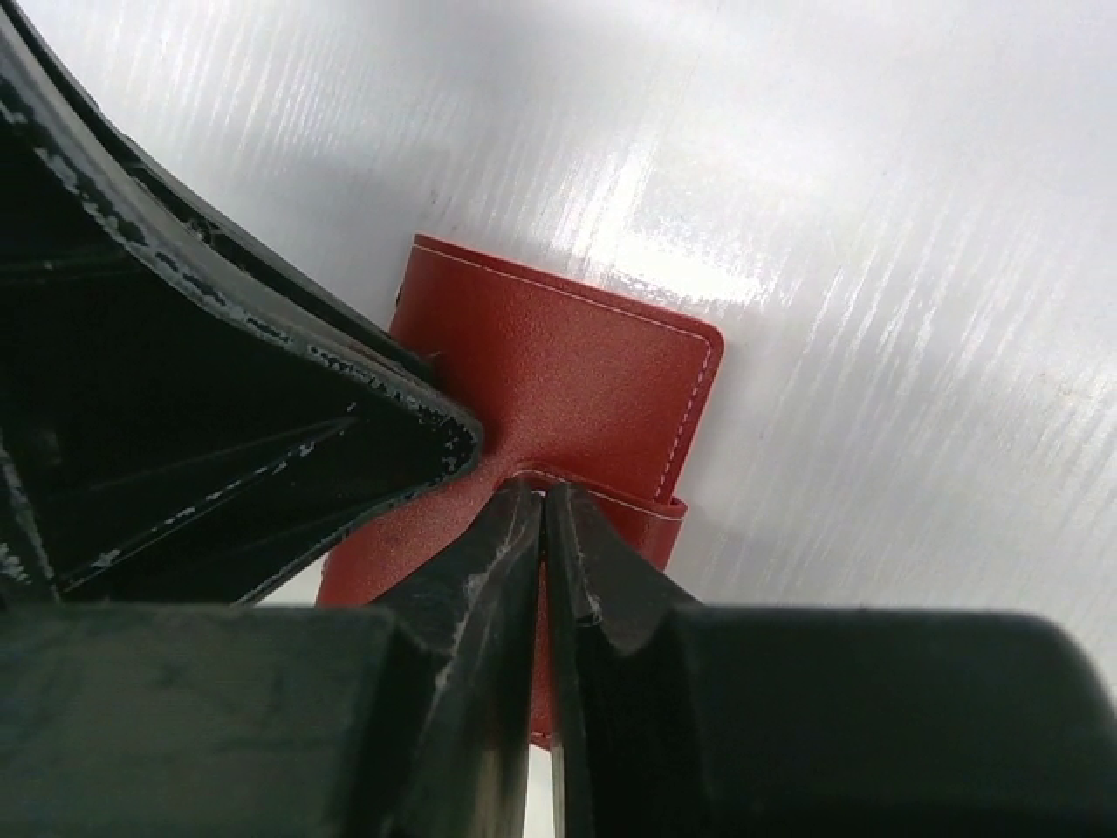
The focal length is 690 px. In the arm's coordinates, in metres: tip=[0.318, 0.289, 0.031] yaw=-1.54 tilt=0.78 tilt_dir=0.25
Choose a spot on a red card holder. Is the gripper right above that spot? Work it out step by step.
Red card holder: pixel (583, 379)
Spot straight below the gripper: (563, 483)
Error right in the image ≈ 0.008 m
Error up in the image ≈ 0.027 m
Image right, in the arm's axes = (cos(yaw), sin(yaw)) = (cos(-1.54), sin(-1.54)) = (0.031, -1.000)
Image up, in the arm's axes = (-sin(yaw), cos(yaw)) = (1.000, 0.031)
Move = error right × image right + error up × image up = 0.008 × (0.031, -1.000) + 0.027 × (1.000, 0.031) = (0.027, -0.007) m
Target = tip + move = (0.318, 0.289) + (0.027, -0.007) = (0.345, 0.282) m
Length of the move = √(0.027² + (-0.007)²) = 0.028 m
Lined up (within 0.02 m)? 0.028 ≥ 0.02, so no
